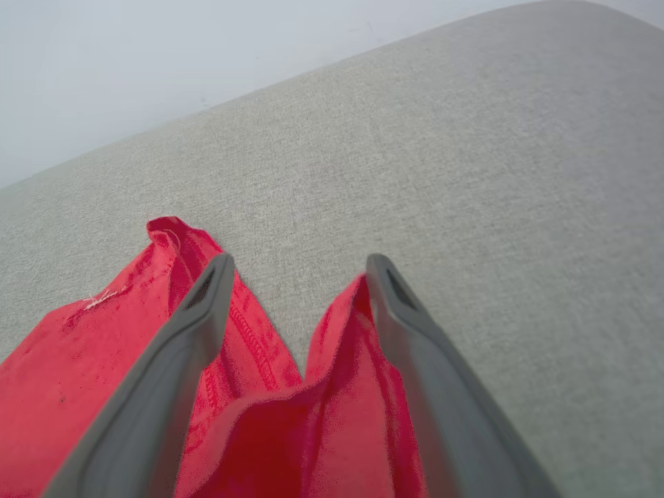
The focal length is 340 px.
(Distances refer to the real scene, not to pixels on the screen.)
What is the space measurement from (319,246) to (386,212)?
4.3cm

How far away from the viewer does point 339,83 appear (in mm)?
312

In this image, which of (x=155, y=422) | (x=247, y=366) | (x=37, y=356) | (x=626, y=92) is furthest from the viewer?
(x=626, y=92)

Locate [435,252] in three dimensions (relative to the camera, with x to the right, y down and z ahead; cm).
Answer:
(5.2, 0.1, 17.7)

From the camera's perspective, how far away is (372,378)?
0.471 feet

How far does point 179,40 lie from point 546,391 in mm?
545

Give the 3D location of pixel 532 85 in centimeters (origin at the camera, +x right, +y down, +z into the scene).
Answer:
(13.9, -11.4, 24.4)

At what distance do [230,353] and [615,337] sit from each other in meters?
0.163

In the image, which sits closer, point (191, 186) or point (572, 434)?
point (572, 434)

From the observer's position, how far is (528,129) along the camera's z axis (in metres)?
0.216

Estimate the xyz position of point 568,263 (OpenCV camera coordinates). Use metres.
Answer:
(0.107, 0.006, 0.162)

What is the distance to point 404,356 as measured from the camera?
0.080 meters

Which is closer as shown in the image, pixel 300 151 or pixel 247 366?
pixel 247 366

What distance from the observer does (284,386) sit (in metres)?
0.148

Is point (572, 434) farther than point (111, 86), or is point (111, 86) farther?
point (111, 86)

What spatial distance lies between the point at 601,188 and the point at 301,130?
19.4 centimetres

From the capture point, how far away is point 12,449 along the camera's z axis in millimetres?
153

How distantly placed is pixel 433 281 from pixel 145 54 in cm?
50.7

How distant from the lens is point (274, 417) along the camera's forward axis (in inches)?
5.23

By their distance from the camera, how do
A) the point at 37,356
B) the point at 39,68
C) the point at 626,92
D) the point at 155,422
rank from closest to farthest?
the point at 155,422 → the point at 37,356 → the point at 626,92 → the point at 39,68

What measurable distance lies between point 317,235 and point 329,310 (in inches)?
1.92

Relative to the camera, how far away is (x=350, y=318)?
160 millimetres

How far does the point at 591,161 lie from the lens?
19.2cm
